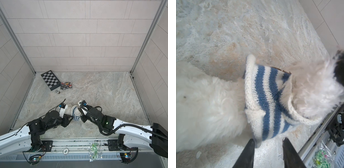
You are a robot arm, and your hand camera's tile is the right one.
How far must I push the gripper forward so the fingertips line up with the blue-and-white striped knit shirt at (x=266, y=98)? Looks like 1.8 cm.
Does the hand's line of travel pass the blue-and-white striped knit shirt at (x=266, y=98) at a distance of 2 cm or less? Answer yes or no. No.
